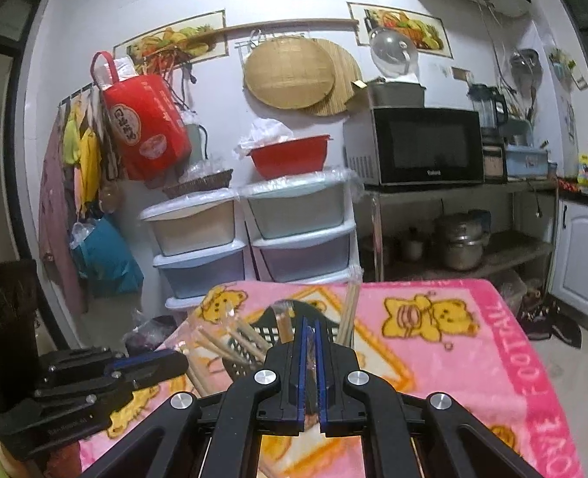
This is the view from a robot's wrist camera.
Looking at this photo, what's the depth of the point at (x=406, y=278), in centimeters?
About 97.7 cm from the camera.
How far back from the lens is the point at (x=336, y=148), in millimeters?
I'd say 1116 mm.
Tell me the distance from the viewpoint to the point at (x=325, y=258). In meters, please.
It's roughly 0.889 m from the lens.
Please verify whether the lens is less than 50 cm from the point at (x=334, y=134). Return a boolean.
False
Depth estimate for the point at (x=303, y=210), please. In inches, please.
Approximately 32.1 in.
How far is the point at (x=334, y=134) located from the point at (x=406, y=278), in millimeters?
roughly 677 mm
